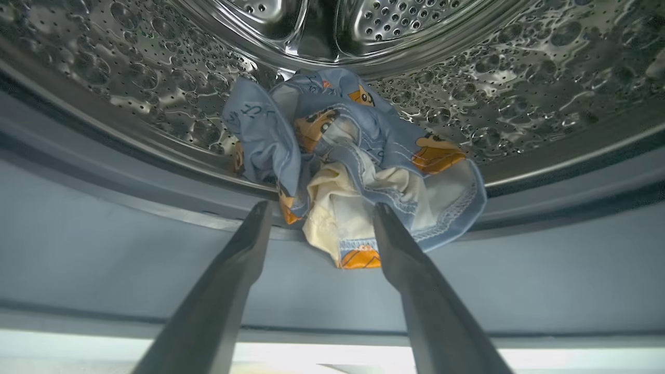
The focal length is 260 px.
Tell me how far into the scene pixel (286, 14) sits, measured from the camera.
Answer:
33.5 centimetres
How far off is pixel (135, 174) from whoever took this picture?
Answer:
14.0 centimetres
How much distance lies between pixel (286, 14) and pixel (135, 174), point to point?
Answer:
29.8 centimetres
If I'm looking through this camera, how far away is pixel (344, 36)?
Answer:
35.3 centimetres
